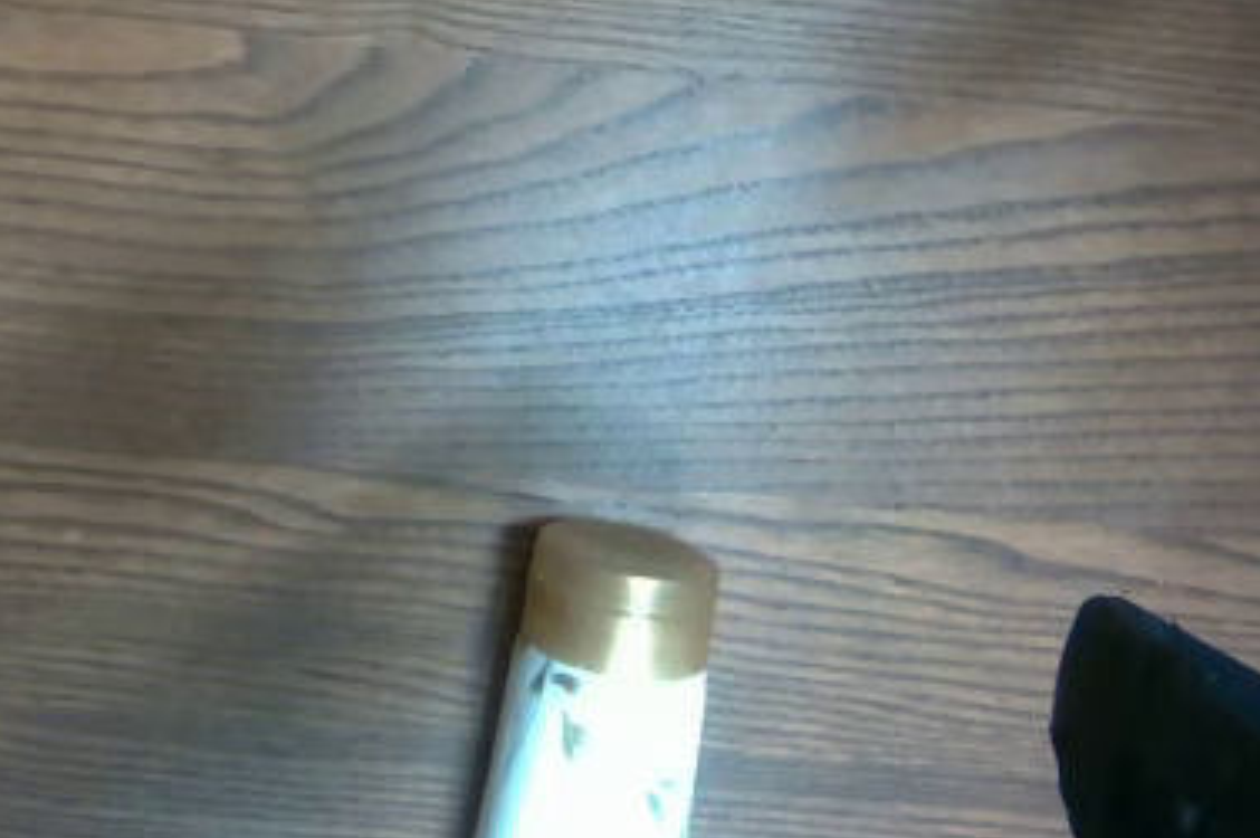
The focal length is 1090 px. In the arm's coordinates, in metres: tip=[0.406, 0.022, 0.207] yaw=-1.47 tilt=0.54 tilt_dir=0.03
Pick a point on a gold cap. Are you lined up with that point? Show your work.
Gold cap: at (618, 584)
Going straight down, the gripper lands at: (432, 457)
Offset right in the image ≈ 0.044 m
Offset up in the image ≈ -0.026 m
Image right, in the arm's axes = (cos(yaw), sin(yaw)) = (cos(-1.47), sin(-1.47)) = (0.101, -0.995)
Image up, in the arm's axes = (-sin(yaw), cos(yaw)) = (0.995, 0.101)
Move = offset right × image right + offset up × image up = 0.044 × (0.101, -0.995) + (-0.026) × (0.995, 0.101) = (-0.021, -0.046) m
Goal = tip + move = (0.406, 0.022) + (-0.021, -0.046) = (0.385, -0.024) m
Distance to move = √((-0.021)² + (-0.046)²) = 0.051 m
Lined up (within 0.02 m)? 0.051 ≥ 0.02, so no
